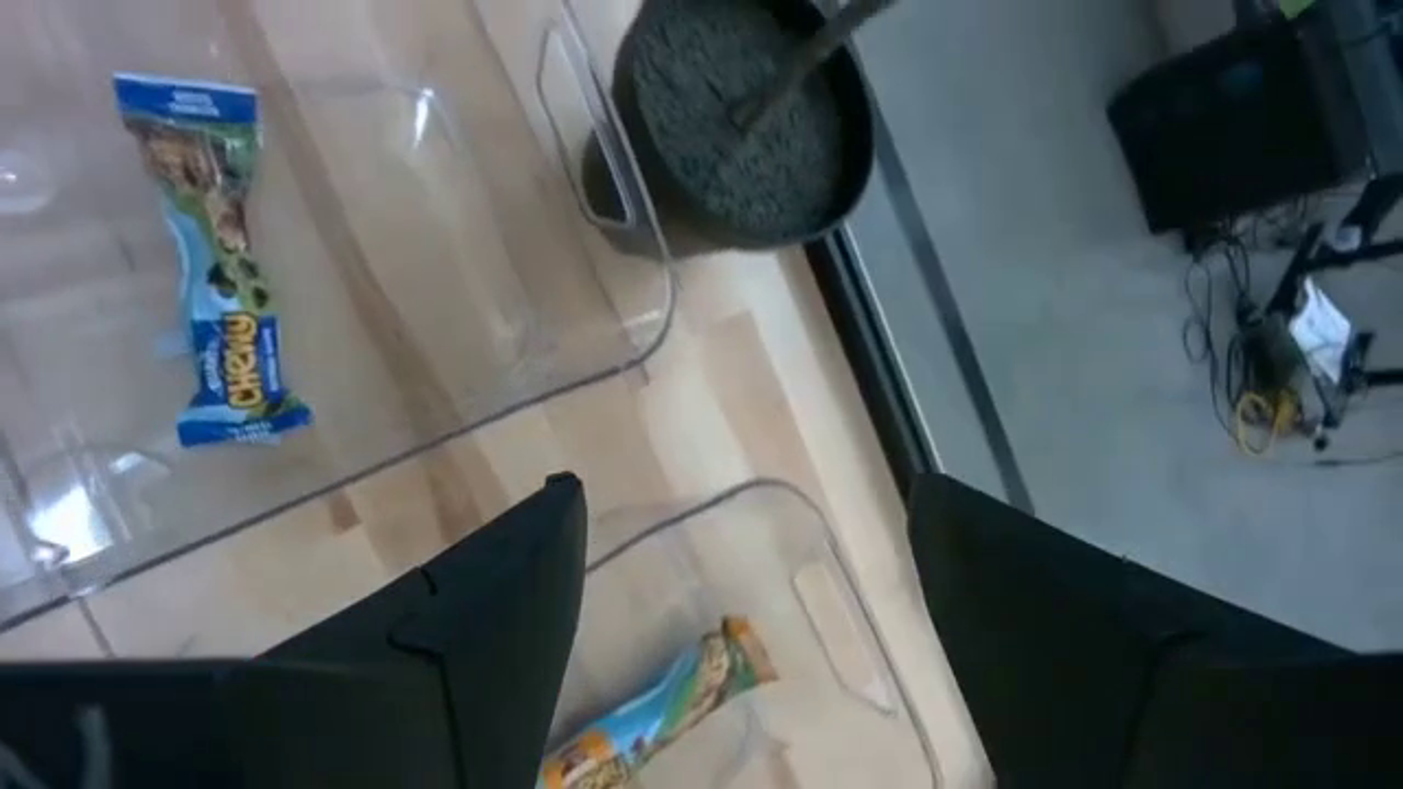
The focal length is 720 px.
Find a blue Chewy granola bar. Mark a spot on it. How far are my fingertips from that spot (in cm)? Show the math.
Where the fingertips would meet: at (768, 517), depth: about 10.9 cm
Blue Chewy granola bar: at (191, 119), depth: about 25.3 cm
Forward = object depth - fingertip depth = 25.3 - 10.9 = 14.4 cm
Right of the fingertips: about -19.1 cm
Down from the fingertips: about -11.7 cm
Straight-line distance = sqrt(forward^2 + right^2 + down^2) = sqrt(14.4^2 + (-19.1)^2 + (-11.7)^2) = 26.6 cm
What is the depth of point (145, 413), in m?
0.252
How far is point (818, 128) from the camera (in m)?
0.320
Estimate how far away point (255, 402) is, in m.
0.250
